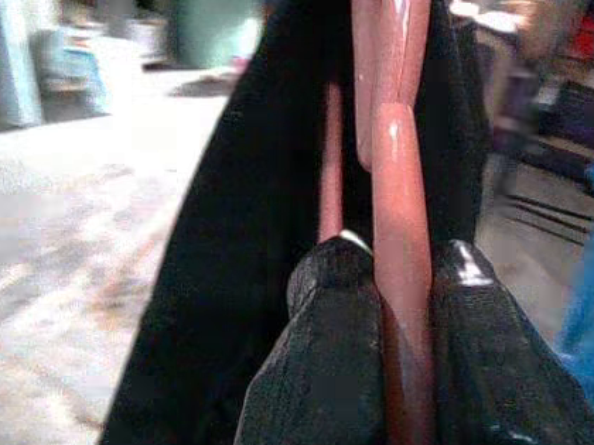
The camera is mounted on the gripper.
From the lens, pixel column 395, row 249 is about 7.9 cm away.
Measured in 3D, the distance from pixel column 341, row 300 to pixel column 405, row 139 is 3.3 cm.
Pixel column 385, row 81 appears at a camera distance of 9.9 cm.
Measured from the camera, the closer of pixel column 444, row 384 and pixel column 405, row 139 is pixel column 444, row 384.
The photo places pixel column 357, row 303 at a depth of 7.1 cm.
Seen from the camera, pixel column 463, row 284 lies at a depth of 7.4 cm.
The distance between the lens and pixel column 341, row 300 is 7.1 cm.
